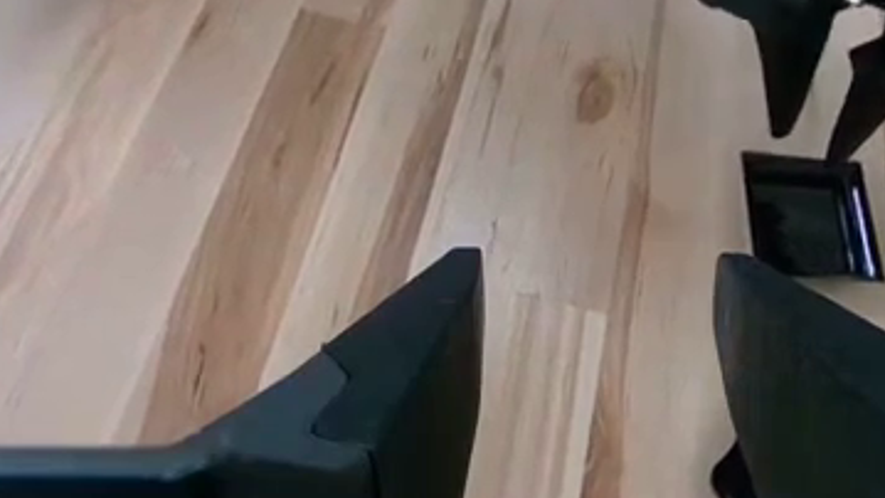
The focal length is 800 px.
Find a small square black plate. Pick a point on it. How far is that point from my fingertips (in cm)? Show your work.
Where the fingertips would meet: at (613, 294), depth ≈ 11.0 cm
Small square black plate: at (812, 220), depth ≈ 38.4 cm
Forward = object depth - fingertip depth = 38.4 - 11.0 = 27.4 cm
Right of the fingertips ≈ 12.1 cm
Down from the fingertips ≈ 1.3 cm
Total distance = sqrt(forward^2 + right^2 + down^2) = sqrt(27.4^2 + 12.1^2 + 1.3^2) = 30.0 cm
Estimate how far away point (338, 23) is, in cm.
39.6
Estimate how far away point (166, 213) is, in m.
0.336
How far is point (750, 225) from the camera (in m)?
0.379
